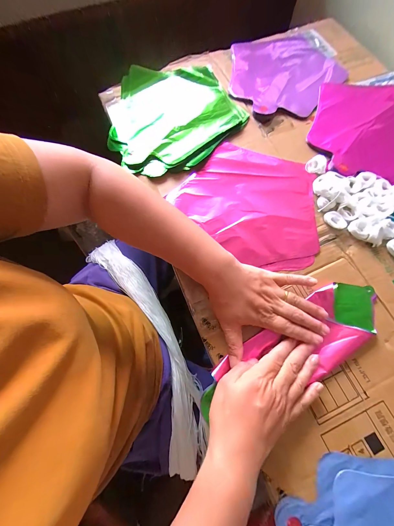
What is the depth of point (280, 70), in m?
0.450
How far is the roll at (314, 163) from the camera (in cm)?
36.8
